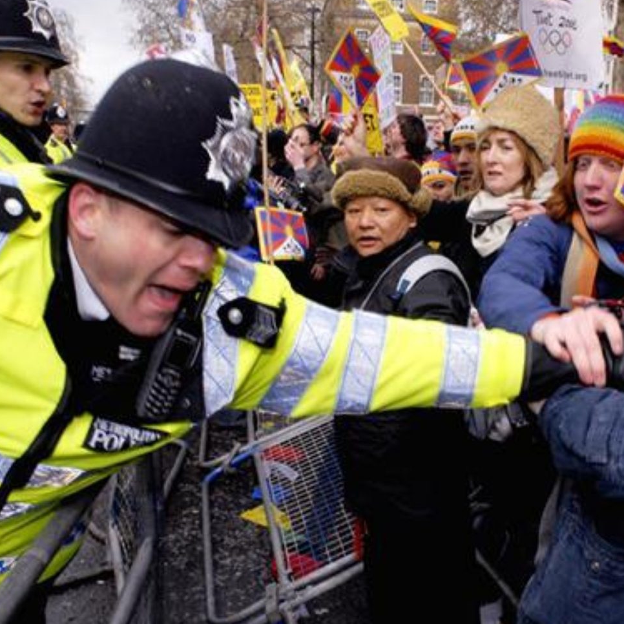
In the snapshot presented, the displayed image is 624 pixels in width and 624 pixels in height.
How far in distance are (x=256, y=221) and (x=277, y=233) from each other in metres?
0.20

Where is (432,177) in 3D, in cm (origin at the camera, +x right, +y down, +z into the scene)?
(97, -108, 506)

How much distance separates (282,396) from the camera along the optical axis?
1523 mm

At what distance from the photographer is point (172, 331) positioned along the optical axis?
4.46ft

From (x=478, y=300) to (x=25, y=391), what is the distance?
1.28m

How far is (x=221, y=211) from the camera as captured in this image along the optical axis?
1.30m

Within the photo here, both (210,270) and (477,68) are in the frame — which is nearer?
(210,270)

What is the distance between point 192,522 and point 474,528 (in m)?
1.57

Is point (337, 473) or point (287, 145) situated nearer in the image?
point (337, 473)

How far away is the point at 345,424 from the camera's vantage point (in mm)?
2357

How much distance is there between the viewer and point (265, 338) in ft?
4.56

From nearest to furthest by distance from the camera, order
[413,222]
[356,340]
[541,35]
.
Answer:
[356,340] → [413,222] → [541,35]

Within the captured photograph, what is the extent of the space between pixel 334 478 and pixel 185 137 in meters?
2.17

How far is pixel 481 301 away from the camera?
180cm

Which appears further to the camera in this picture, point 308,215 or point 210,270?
point 308,215

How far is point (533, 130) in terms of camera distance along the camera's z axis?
271cm

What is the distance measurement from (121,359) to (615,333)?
3.46 ft

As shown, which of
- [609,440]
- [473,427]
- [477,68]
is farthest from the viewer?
[477,68]

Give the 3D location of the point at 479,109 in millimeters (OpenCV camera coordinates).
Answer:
(1062, -1284, 3982)

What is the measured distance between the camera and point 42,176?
1383 mm

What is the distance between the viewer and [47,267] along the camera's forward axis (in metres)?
1.29

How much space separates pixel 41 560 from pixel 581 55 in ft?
11.2

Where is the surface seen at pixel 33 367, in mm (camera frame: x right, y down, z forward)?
(-546, 108, 1246)
